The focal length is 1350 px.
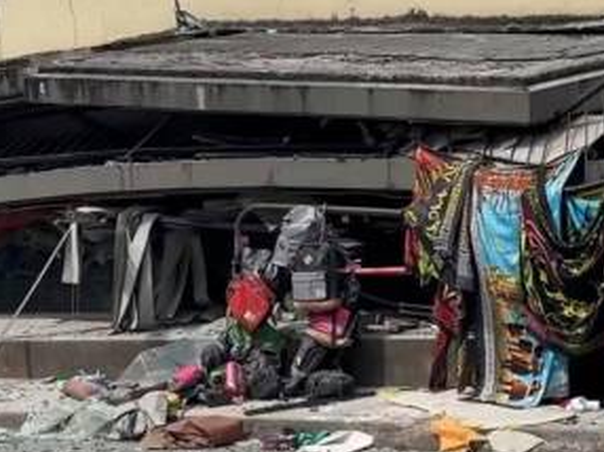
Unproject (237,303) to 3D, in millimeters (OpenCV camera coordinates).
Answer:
(-460, 552, 9763)

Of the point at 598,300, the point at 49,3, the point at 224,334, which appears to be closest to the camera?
the point at 598,300

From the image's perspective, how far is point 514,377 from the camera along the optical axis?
880 cm

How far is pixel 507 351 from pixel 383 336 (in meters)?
1.33

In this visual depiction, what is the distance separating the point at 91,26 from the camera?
1499 centimetres

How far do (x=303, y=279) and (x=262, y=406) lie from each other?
936 mm

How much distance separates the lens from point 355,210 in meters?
10.4

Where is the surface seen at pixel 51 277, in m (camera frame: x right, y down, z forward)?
(-2.37, 0.49, 12.99)

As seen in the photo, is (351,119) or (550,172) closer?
(550,172)

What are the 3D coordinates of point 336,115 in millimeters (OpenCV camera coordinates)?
(265, -845, 10226)

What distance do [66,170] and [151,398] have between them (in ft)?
11.4

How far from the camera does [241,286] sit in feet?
32.0

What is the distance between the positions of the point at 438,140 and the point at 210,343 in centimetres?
229

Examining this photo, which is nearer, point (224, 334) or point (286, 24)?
point (224, 334)

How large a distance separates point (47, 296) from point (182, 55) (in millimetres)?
2641

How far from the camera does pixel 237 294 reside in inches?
384

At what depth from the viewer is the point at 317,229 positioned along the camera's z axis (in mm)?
9710

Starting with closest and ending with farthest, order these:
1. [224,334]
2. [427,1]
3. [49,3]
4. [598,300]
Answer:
[598,300], [224,334], [427,1], [49,3]

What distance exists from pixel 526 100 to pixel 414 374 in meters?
2.16

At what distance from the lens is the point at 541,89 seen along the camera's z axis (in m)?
9.20

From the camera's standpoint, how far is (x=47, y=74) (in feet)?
39.7

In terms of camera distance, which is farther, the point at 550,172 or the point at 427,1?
the point at 427,1

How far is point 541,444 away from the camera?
26.3 feet
